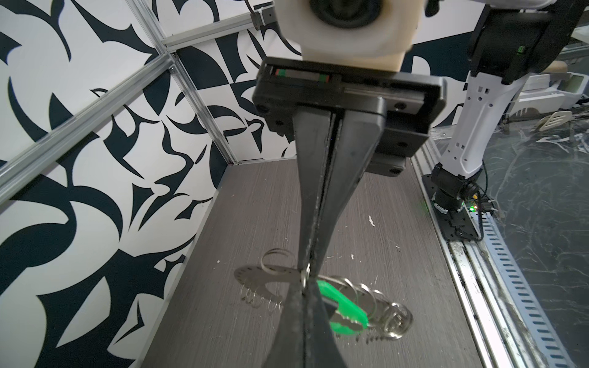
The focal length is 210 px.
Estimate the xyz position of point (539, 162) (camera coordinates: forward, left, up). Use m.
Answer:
(0.569, -0.660, 0.033)

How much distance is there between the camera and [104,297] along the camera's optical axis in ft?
1.49

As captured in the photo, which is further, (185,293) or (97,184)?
(185,293)

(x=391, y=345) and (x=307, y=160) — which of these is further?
(x=391, y=345)

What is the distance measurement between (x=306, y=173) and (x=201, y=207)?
0.76m

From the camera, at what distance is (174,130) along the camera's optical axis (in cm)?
67.3

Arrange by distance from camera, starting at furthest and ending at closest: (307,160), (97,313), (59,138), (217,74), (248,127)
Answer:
(248,127) → (217,74) → (97,313) → (59,138) → (307,160)

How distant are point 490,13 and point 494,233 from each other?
43.7 cm

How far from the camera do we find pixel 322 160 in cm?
10.2

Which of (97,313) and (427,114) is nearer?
(427,114)

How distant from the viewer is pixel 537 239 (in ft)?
1.49

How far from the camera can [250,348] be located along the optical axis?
0.45m

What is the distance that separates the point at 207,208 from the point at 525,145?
1062 mm

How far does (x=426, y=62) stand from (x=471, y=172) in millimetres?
357

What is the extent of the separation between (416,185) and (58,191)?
0.85m

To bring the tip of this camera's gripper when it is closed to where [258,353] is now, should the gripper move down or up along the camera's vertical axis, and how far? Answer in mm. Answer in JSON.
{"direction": "down", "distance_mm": 305}

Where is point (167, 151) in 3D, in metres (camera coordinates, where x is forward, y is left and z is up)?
(0.642, 0.420, 0.072)

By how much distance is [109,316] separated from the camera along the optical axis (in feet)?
1.50

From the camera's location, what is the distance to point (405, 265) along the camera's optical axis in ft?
1.59

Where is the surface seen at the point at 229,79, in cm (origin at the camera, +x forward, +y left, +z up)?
(69.9, 24.7, 30.7)

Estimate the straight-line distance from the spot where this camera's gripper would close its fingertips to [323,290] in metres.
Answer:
0.02

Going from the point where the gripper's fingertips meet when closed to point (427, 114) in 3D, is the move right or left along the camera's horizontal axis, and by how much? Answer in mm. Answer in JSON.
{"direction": "right", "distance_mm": 70}

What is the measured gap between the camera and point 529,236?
46.2cm

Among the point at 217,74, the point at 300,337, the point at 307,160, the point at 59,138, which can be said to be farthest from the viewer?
the point at 217,74

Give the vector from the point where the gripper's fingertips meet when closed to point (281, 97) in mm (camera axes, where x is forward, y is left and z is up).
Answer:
(14, 10, 90)

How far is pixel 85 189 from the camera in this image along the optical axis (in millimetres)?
437

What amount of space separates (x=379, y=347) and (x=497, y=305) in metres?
0.24
